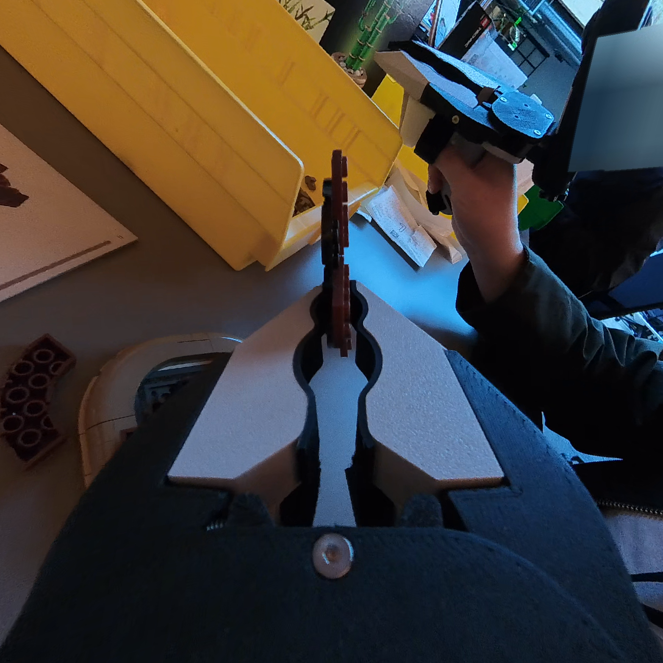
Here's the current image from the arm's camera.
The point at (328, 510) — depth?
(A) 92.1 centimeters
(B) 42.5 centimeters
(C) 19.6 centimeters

C

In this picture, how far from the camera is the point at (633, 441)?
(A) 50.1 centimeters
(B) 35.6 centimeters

B

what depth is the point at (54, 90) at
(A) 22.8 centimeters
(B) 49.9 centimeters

A

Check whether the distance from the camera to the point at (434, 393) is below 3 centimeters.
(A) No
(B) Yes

A

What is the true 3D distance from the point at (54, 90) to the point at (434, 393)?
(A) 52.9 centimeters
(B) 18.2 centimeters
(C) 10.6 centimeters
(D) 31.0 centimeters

D

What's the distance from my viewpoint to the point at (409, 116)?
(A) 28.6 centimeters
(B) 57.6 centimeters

A

